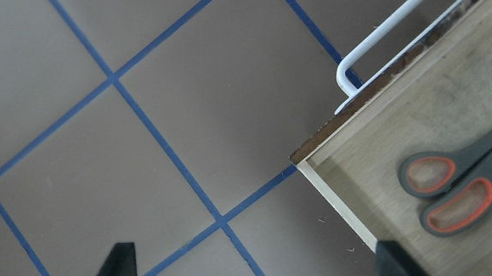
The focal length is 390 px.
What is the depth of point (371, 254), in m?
0.476
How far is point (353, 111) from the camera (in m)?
0.359
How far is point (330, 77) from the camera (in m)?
0.494
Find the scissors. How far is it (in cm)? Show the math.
Location: (455, 177)
Edge pixels: (444, 152), (467, 227)
Apparent size = √((467 - 444)² + (227 - 152)²) = 78 px
Physical size ≈ 7.3 cm
Distance from the camera = focal length × physical size / apparent size = 390 × 7.3 / 78 = 36.5 cm
